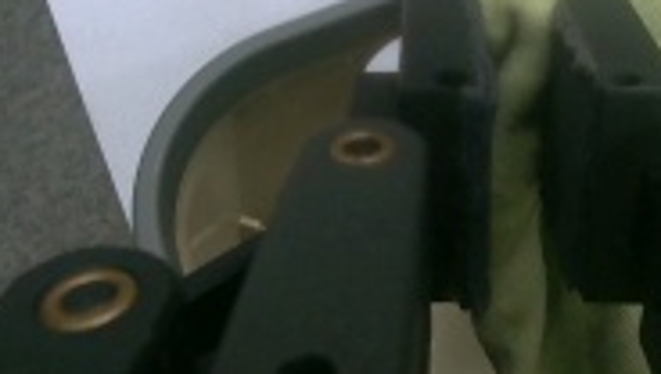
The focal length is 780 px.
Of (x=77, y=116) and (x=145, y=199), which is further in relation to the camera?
(x=77, y=116)

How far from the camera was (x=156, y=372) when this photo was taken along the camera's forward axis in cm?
6.7

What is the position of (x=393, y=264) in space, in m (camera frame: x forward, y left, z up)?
(0.066, -0.005, -0.006)

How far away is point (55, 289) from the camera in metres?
0.072

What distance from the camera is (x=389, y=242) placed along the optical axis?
0.225ft

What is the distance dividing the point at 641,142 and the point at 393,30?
0.094 metres

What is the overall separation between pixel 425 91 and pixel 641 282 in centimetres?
3.4

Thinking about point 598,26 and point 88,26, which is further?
point 88,26

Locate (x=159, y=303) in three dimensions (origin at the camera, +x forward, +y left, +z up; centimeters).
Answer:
(6.9, 1.4, -1.0)

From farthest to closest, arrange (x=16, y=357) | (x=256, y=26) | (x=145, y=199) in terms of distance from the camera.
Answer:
(x=256, y=26)
(x=145, y=199)
(x=16, y=357)

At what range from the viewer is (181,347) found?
0.072 metres

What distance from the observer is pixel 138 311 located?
6.9cm

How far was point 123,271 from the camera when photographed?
0.241 ft

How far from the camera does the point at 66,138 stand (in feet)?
3.393

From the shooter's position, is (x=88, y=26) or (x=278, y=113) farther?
(x=88, y=26)

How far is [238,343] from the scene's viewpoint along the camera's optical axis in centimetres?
6.0

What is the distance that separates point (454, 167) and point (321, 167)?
1.8cm

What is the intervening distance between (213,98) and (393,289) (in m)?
0.104

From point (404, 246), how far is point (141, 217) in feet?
0.295

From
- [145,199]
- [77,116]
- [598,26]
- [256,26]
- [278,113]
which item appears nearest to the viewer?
[598,26]

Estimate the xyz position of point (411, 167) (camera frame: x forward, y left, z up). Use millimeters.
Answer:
(78, -8, 2)

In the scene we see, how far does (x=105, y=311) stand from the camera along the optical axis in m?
0.069

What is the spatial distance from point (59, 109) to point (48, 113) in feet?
0.045
